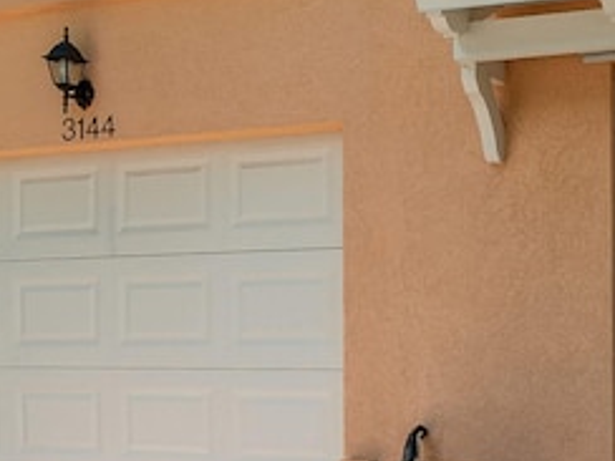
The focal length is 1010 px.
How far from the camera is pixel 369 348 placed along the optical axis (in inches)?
183

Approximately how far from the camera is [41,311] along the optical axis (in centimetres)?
590

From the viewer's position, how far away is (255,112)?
506cm

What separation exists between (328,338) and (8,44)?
7.92ft

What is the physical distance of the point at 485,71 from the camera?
13.8ft

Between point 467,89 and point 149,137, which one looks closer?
point 467,89

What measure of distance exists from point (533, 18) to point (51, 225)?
302cm

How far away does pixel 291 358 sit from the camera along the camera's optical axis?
506 centimetres

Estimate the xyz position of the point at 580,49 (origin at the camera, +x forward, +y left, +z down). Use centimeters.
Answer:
(395, -108, -72)

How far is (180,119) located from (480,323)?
189 centimetres

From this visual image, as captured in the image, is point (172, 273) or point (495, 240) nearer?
point (495, 240)

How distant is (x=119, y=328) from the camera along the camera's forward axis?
5597mm

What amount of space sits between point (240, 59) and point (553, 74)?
1.60 metres

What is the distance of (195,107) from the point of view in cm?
525

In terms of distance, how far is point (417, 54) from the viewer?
182 inches

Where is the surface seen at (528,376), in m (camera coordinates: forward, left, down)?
(4.23, -0.94, 0.62)

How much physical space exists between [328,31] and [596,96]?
1350 millimetres

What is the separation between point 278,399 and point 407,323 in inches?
35.1

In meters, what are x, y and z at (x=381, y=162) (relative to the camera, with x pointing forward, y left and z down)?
(4.68, -0.34, -0.31)

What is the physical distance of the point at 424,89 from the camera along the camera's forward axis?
4590 mm
